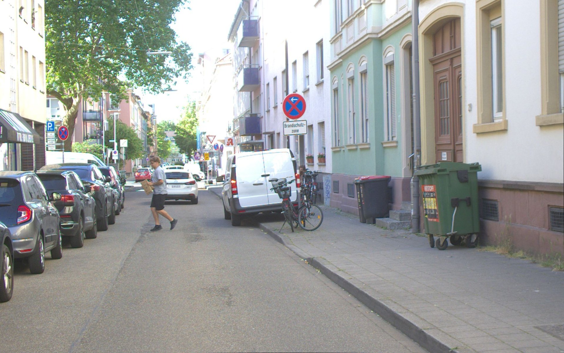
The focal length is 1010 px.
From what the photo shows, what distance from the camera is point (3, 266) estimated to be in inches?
437

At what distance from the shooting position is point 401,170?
75.7 feet

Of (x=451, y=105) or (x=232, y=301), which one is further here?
(x=451, y=105)

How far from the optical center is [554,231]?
13.3 metres

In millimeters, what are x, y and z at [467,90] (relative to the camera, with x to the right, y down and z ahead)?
(3372, -1470, 18146)

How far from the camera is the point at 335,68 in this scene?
109ft

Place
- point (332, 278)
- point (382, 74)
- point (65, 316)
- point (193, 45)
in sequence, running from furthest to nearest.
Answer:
1. point (193, 45)
2. point (382, 74)
3. point (332, 278)
4. point (65, 316)

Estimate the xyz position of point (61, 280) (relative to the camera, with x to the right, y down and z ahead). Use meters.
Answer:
(-3.04, 1.49, 14.01)

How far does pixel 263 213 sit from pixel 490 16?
11765 millimetres

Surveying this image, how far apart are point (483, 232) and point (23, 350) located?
8.70 m

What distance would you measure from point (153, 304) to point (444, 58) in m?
9.90

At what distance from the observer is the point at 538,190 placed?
13767mm

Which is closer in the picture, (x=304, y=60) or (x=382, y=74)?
(x=382, y=74)

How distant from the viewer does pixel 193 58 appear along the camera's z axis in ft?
253

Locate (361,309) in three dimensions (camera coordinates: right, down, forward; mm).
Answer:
(881, 1471, 10921)

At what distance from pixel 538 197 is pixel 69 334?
7233mm

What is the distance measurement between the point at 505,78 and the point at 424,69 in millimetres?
4182

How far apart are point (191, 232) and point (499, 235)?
30.5ft

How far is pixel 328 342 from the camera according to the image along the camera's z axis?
8.95m

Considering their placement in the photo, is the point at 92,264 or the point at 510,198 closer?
the point at 510,198

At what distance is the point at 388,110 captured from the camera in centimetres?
2393

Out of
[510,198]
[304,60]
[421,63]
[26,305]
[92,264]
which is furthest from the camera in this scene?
[304,60]

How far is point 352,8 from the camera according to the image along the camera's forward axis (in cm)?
2813
